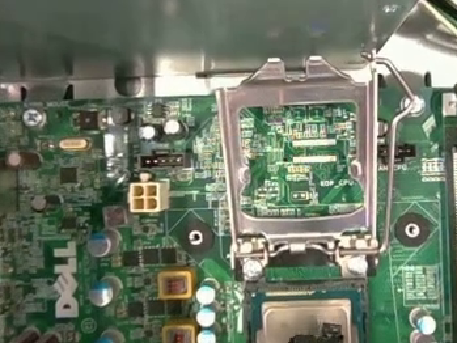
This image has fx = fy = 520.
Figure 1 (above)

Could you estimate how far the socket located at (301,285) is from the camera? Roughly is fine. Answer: 7 in
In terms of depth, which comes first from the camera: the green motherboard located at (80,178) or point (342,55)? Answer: point (342,55)
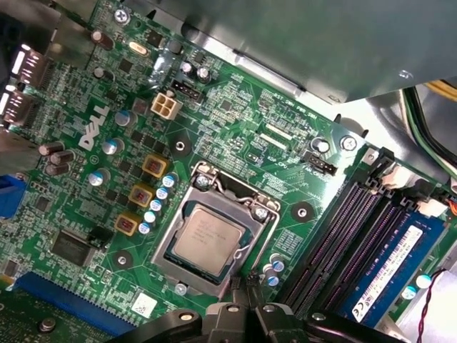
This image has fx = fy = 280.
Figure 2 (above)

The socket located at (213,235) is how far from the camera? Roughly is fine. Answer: 6 in
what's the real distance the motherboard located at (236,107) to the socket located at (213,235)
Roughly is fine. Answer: 3 in
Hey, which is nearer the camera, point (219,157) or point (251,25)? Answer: point (251,25)
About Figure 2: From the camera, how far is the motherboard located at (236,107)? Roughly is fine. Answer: 6 in
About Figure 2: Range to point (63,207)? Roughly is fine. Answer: 6 in
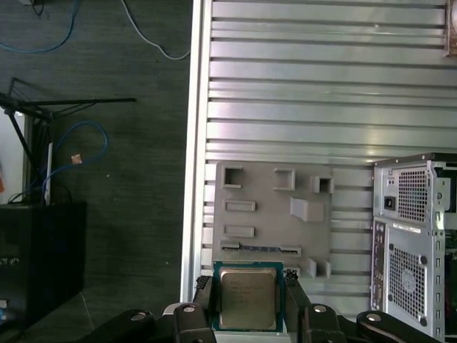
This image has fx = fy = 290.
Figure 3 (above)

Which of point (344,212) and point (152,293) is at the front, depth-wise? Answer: point (344,212)
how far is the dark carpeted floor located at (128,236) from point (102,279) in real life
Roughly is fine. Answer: 10 in
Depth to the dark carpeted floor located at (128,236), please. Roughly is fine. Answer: 55 in
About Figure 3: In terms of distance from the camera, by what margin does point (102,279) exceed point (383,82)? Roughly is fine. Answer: 33 in
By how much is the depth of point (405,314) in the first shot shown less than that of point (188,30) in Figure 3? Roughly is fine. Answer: 50 in
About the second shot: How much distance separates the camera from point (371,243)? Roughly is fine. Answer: 6 in
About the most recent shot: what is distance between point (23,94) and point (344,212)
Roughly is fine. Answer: 64 in
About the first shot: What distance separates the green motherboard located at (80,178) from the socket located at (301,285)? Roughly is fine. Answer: 3 in
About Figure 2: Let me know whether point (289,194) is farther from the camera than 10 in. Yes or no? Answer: no
